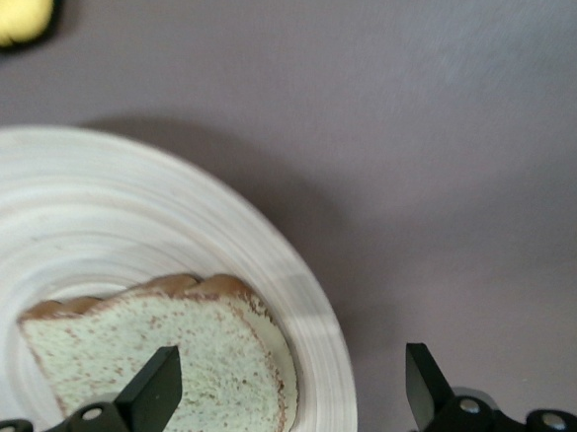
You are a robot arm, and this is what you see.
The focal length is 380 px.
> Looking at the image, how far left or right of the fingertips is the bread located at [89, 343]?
My estimate is 4.5 in to the left.
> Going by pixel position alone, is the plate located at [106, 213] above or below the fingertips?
In the photo, the plate located at [106, 213] is above the fingertips.
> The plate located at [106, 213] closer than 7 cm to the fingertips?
No
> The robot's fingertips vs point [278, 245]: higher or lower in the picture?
In the picture, the robot's fingertips appear lower than point [278, 245].
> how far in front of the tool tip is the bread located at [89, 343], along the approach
That'd be 1.7 in.
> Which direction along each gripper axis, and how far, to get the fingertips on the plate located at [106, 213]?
Shift 4.0 in to the left, 2.1 in up and 1.8 in forward.
